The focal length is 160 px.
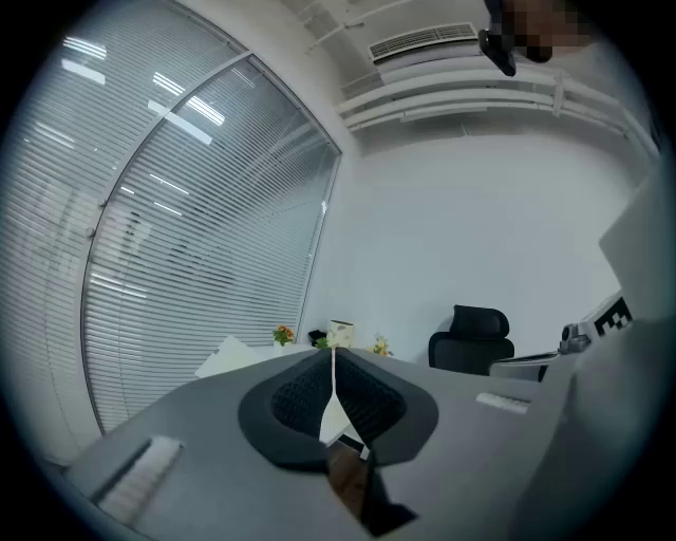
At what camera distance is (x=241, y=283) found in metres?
0.682

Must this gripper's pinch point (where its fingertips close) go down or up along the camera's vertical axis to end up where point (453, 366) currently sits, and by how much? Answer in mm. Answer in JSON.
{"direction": "down", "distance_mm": 396}

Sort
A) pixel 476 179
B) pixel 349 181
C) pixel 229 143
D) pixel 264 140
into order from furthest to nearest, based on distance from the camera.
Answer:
pixel 349 181 → pixel 476 179 → pixel 264 140 → pixel 229 143

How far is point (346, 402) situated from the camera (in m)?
0.086

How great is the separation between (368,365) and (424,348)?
96.4cm

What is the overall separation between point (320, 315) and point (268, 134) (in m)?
1.192

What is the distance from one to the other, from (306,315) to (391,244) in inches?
29.86

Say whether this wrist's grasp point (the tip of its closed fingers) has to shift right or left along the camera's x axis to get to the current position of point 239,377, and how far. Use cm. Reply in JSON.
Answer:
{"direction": "left", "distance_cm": 5.5}

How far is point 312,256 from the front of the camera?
3.500 feet

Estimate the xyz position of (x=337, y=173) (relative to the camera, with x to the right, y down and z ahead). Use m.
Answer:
(-0.009, -0.779, 1.200)

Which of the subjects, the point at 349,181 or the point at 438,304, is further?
the point at 349,181

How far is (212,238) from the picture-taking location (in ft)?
1.828

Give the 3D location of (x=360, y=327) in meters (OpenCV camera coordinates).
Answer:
(0.152, 0.405, 1.049)

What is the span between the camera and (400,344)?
34.66 inches

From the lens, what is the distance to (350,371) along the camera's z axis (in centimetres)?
8.6

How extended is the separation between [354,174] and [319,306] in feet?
4.118

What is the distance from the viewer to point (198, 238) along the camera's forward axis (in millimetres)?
505

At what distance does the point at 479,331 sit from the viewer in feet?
1.928

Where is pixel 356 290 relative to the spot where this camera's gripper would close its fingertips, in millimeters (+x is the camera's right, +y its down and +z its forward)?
(122, 106, 1031)

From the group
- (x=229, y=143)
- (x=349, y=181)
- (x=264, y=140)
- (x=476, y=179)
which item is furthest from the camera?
(x=349, y=181)

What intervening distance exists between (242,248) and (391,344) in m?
0.993

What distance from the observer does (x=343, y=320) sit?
112.6 centimetres

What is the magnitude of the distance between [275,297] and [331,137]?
1274 mm

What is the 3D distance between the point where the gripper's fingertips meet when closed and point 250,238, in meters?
0.767

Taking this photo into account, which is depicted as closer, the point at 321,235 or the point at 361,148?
the point at 321,235

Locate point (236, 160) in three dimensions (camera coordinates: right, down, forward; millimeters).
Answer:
(-475, -503, 579)
